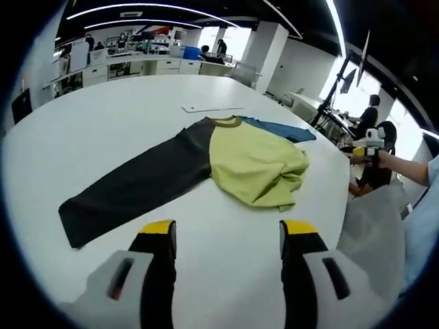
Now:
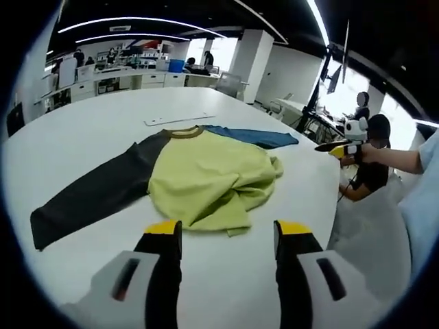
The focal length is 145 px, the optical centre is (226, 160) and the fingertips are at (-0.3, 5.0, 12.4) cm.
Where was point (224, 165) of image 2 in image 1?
[268, 155]
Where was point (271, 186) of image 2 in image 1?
[303, 174]
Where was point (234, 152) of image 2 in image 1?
[273, 144]
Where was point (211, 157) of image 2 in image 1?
[255, 146]
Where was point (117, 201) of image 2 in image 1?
[178, 185]
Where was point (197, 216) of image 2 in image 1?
[258, 195]
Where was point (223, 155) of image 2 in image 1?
[263, 145]
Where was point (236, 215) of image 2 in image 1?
[284, 194]
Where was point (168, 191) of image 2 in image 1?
[230, 175]
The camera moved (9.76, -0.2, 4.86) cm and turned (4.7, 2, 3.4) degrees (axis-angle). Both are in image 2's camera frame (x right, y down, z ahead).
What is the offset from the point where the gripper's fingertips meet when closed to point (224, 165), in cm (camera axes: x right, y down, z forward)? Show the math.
Match in image 1: (268, 155)
Lens distortion: small
Without the rotation = (268, 155) rotated by (-4.7, -2, -3.4) degrees = (263, 165)
Shift in x = 263 − 224 = 39 px
Pixels from centre = 263 − 226 = 37 px
Depth = (focal length × move right − pixels from centre × move ahead) ÷ shift = (145 × 9.76 − 37 × 4.86) ÷ 39 = (1415.2 − 179.82) ÷ 39 = 1235.38 ÷ 39 = 31.7 cm
Right of the camera = (x − centre x) × depth ÷ focal length = (224 − 226) × 31.7 ÷ 145 = -0.4 cm
Down from the camera = (y − centre y) × depth ÷ focal length = (165 − 160) × 31.7 ÷ 145 = 1.1 cm
Offset = (right, down, depth) − fingertips = (-0.4, 1.1, 31.7) − (-0.3, 5.0, 12.4) = (-0.1, -3.9, 19.3) cm
Between the fingers? no
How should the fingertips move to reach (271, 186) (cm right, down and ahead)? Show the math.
Match in image 1: (303, 174)
Lens distortion: too large to triangulate
Estimated depth ≈ 29.2 cm
Right of the camera ≈ 9.5 cm
Down from the camera ≈ 5.3 cm
Offset = (right, down, depth) − fingertips = (9.5, 5.3, 29.2) − (-0.3, 5.0, 12.4) = (9.8, 0.3, 16.8) cm
Between the fingers? no
